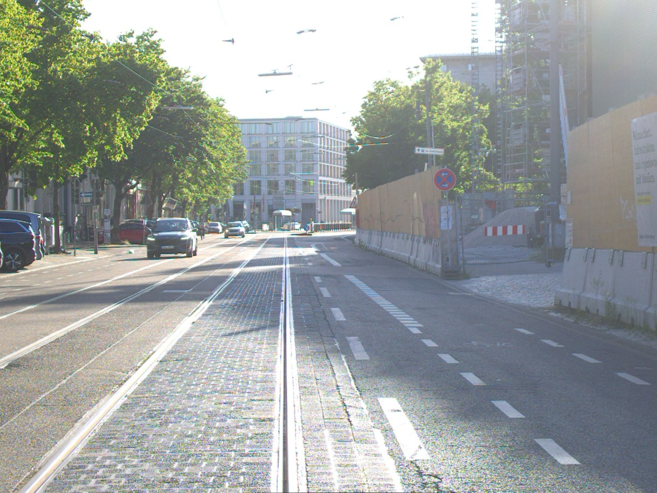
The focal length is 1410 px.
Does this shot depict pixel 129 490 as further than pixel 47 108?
No

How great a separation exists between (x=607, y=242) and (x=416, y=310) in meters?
3.18

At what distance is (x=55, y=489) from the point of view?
7.99 m

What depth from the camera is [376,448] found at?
902 centimetres

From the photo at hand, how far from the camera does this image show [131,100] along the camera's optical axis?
49.2 m

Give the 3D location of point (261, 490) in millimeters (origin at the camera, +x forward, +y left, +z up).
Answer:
(7690, 365, -1322)

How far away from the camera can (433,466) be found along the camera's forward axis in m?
8.52

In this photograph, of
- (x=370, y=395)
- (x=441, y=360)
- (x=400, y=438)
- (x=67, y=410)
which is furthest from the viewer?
(x=441, y=360)

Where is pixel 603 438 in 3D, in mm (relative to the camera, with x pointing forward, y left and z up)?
(9511, -1860, -1289)

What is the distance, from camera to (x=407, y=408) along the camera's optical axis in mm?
10894

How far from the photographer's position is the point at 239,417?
34.5 ft

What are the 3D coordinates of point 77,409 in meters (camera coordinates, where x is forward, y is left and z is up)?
(11.05, 1.97, -1.27)

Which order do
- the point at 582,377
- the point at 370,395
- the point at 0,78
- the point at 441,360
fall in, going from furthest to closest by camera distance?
the point at 0,78 → the point at 441,360 → the point at 582,377 → the point at 370,395

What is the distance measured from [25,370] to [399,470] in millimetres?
6787

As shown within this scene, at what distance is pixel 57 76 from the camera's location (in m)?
47.8

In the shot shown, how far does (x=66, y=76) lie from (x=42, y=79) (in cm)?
408

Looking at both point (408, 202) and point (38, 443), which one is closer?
point (38, 443)

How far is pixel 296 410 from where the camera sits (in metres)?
11.1

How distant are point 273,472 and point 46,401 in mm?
3892

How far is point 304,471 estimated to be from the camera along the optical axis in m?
8.34

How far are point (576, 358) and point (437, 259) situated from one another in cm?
2734

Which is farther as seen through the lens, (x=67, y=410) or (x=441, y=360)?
(x=441, y=360)

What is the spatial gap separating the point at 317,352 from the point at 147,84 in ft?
123
